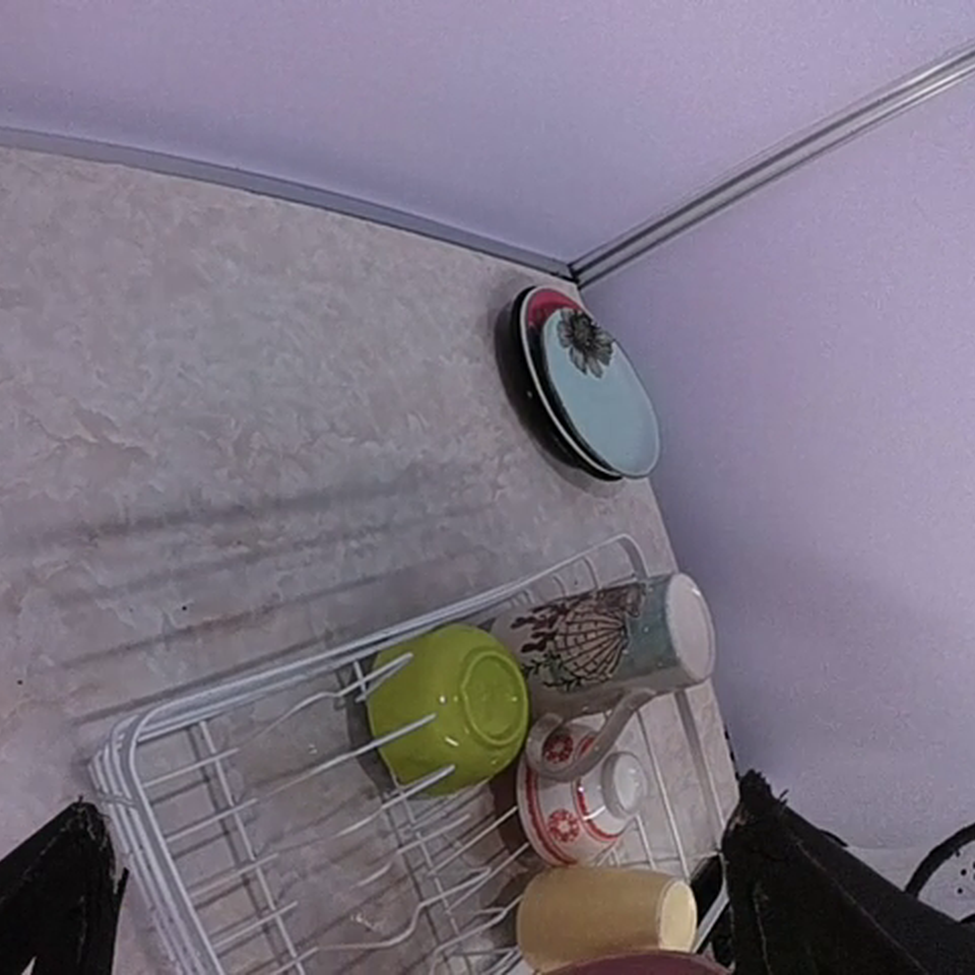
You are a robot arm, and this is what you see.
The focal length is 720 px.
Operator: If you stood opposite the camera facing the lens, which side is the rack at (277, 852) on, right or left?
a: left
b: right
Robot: b
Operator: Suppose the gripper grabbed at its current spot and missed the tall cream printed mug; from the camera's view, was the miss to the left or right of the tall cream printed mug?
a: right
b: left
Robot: b
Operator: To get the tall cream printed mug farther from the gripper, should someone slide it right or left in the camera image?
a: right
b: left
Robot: a
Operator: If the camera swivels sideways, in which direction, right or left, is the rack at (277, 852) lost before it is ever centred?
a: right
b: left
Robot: a
